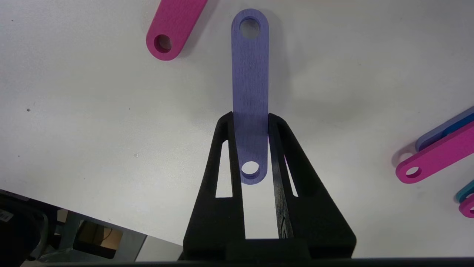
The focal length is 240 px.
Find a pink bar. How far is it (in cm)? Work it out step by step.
Position in the image: (178, 12)
Edges: (155, 15), (190, 33)
Apparent size = sqrt((190 - 155)**2 + (33 - 15)**2) = 39 px
True size ~ 1.8 cm
Depth = focal length * true size / apparent size = 240 * 1.8 / 39 = 11.1 cm
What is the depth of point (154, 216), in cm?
19.5
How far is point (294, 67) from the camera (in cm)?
13.3
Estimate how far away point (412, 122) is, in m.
0.148
